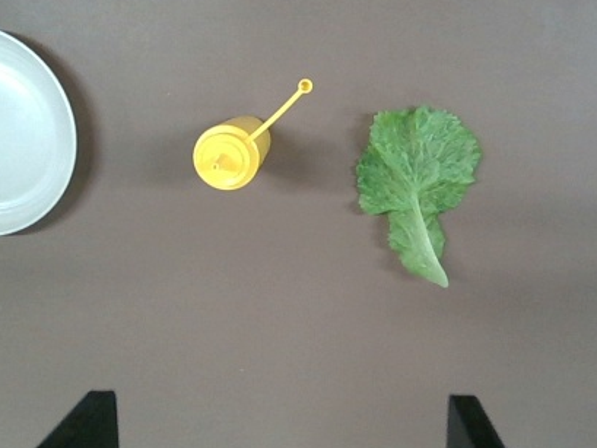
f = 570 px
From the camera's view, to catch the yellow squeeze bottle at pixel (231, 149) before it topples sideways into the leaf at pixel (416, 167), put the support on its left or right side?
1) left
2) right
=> 2) right
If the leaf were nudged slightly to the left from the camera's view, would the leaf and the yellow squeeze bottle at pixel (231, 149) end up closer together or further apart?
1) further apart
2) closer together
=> 2) closer together
